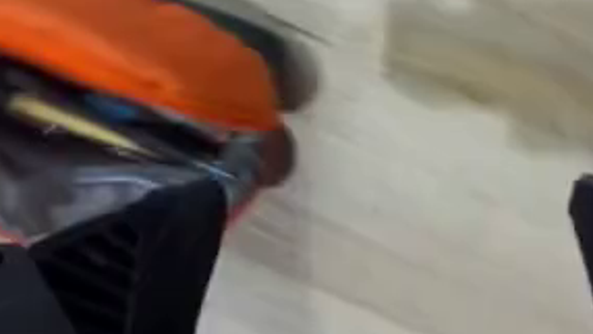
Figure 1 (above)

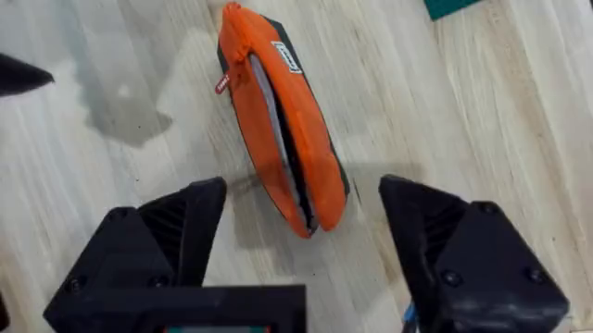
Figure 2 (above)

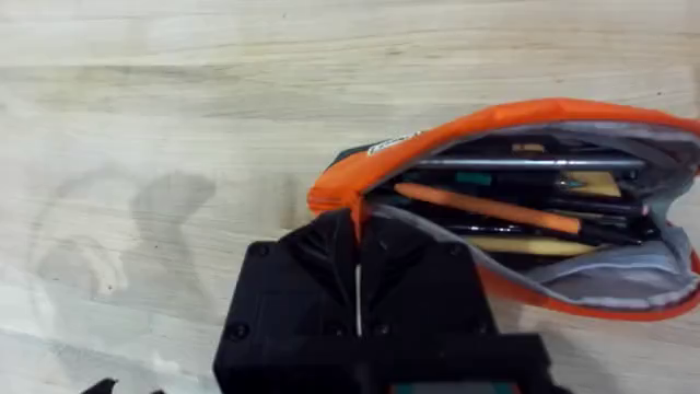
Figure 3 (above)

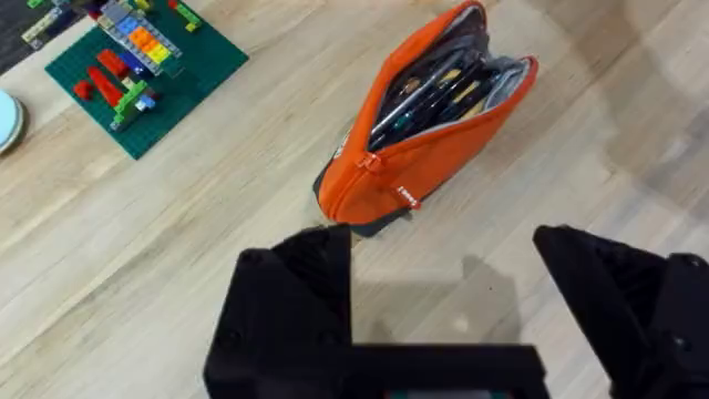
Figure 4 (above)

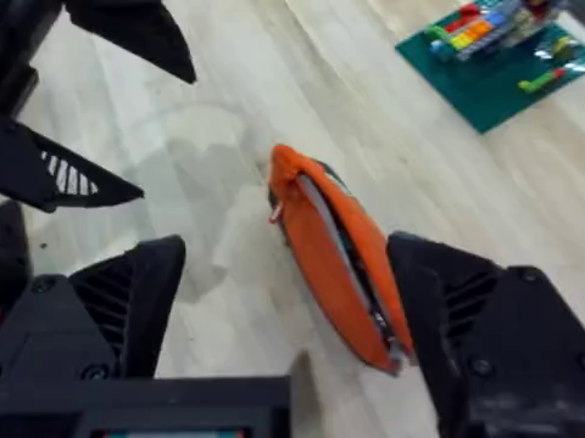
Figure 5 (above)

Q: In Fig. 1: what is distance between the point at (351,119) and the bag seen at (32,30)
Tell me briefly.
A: About 15.0 centimetres, straight-line.
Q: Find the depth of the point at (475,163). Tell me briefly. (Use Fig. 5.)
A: It's 47.0 centimetres away.
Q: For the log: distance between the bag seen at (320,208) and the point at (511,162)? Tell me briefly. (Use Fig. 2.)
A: I get 24.1 centimetres.
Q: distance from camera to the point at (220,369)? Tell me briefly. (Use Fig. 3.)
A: Close to 10.0 centimetres.
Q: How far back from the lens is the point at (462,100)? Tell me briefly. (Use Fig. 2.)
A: Looks like 37.7 centimetres.
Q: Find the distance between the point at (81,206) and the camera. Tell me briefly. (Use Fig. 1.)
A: It's 35.9 centimetres away.
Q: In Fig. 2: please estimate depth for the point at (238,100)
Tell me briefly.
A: Looks like 32.3 centimetres.
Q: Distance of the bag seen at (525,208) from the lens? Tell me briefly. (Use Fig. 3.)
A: 24.9 centimetres, roughly.
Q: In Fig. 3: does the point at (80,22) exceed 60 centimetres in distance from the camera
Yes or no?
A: no
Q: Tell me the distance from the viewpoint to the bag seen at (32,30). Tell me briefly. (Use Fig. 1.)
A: 31.1 centimetres from the camera.
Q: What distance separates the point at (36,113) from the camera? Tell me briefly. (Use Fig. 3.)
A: 41.0 centimetres from the camera.
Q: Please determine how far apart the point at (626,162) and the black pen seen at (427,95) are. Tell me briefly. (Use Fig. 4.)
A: 20.8 centimetres or so.
